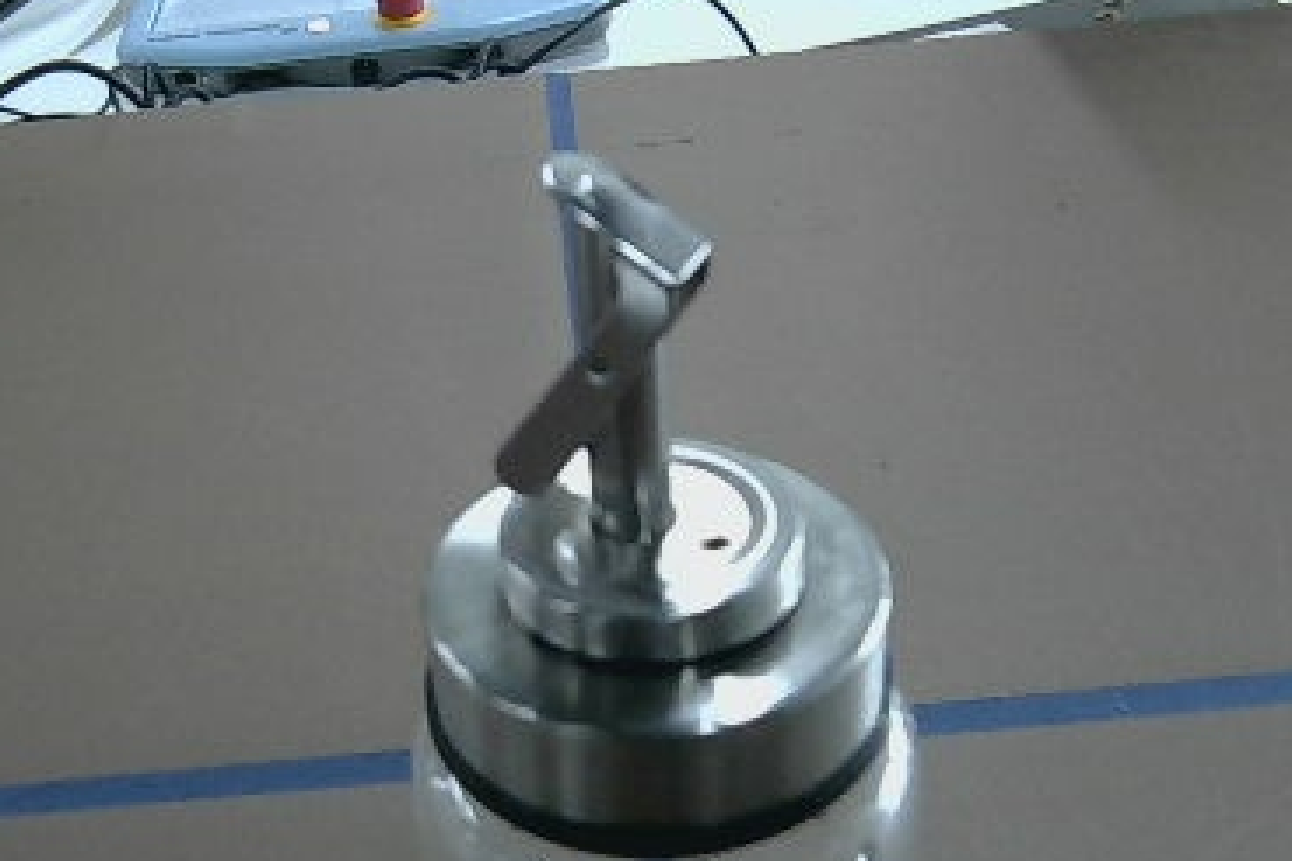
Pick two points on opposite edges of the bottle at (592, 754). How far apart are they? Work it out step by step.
Actual size ≈ 5.4 cm
Edges: (418, 754), (908, 754)
Size in the image = 908 - 418 = 490 px
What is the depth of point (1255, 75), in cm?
64.6
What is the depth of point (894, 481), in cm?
45.6
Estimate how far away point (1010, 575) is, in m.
0.421
